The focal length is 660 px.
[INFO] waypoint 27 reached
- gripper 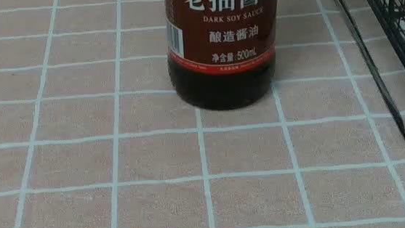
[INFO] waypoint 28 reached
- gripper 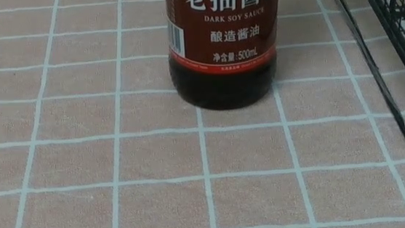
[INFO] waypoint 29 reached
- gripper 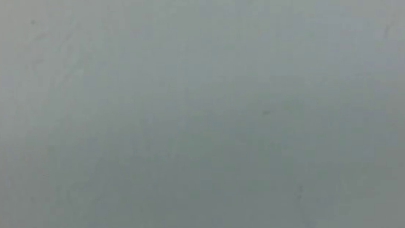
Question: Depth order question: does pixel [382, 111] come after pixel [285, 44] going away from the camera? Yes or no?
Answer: Yes

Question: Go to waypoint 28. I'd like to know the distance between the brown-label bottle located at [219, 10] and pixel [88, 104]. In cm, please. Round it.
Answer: Around 11 centimetres

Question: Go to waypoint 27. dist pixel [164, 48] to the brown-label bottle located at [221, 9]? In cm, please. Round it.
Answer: Around 11 centimetres

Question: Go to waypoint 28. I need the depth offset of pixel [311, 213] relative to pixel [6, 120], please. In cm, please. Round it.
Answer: Around -7 centimetres

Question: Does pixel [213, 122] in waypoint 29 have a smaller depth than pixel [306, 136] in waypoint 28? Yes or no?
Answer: Yes

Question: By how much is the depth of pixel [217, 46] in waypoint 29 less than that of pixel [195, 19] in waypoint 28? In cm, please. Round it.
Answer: 23 centimetres

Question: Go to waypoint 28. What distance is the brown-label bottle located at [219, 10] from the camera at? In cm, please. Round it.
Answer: Around 36 centimetres

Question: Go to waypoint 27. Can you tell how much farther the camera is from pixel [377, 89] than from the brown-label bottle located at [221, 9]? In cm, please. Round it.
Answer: Around 6 centimetres

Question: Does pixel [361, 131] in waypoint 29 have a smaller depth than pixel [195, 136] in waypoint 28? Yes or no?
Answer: Yes

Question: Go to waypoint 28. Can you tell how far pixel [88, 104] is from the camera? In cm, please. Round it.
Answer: Around 41 centimetres

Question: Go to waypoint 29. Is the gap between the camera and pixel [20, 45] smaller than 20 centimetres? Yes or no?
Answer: Yes

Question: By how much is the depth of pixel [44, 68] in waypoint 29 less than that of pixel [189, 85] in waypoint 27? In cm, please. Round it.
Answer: 27 centimetres

